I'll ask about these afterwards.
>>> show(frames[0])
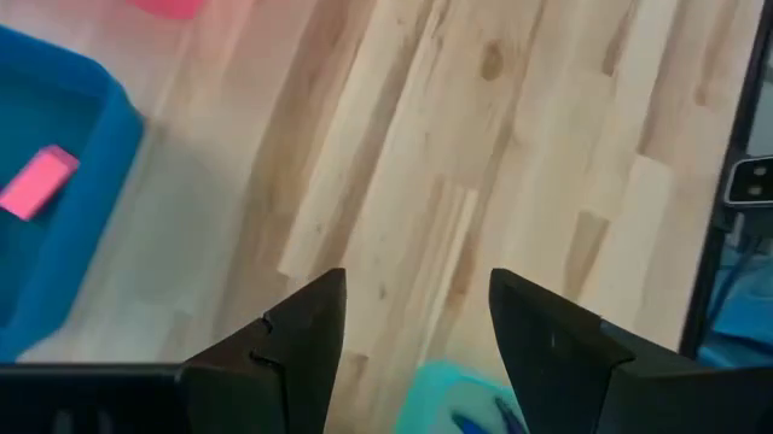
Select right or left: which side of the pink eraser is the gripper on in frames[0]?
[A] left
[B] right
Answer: B
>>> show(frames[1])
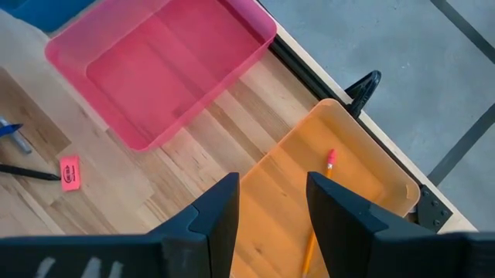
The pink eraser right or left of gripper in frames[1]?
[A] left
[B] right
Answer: A
